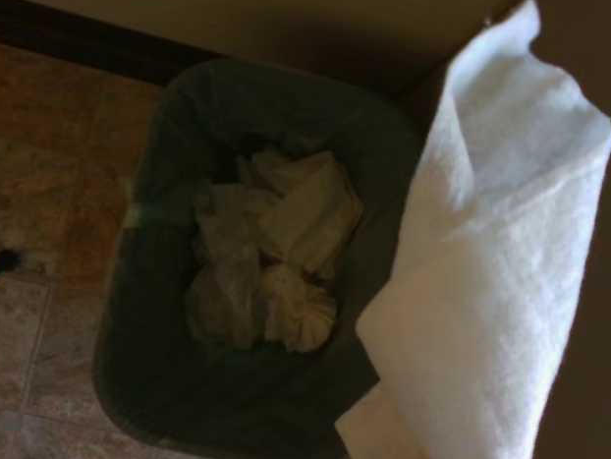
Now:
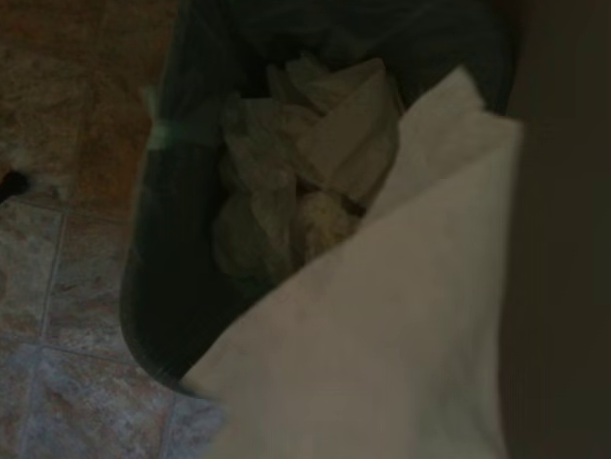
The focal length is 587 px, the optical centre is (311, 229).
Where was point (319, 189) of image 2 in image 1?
[280, 261]
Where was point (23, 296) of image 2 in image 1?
[8, 365]
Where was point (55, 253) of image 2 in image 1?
[40, 324]
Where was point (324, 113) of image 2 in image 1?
[283, 196]
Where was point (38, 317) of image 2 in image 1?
[21, 386]
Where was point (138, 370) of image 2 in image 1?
[113, 436]
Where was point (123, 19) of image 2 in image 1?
[112, 116]
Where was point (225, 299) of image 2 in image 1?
[192, 361]
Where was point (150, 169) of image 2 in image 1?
[126, 243]
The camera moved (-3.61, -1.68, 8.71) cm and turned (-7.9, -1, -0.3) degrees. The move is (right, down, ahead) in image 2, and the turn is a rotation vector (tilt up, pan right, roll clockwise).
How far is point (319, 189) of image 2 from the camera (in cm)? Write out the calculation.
In image 1: (280, 261)
Lens distortion: small
Corrected for the turn = (280, 261) rotated by (7.9, 1, 0.3) degrees = (290, 180)
Shift in x = 290 - 319 = -29 px
Pixels from centre = 290 - 311 = -21 px
Depth = (focal length * move right - pixels from centre * move ahead) / shift = (587 * (-3.61) - (-21) * 8.71) / (-29) = (-2119.07 - (-182.91)) / (-29) = -1936.16 / (-29) = 66.8 cm
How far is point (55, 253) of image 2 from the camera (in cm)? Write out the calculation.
In image 1: (40, 324)
Lens distortion: small
Corrected for the turn = (40, 324) rotated by (7.9, 1, 0.3) degrees = (55, 240)
Shift in y = 240 - 253 = -13 px
Pixels from centre = 240 - 229 = 11 px
Depth = (focal length * move down - pixels from centre * move ahead) / shift = (587 * (-1.68) - 11 * 8.71) / (-13) = (-986.16 - 95.81) / (-13) = -1081.97 / (-13) = 83.2 cm
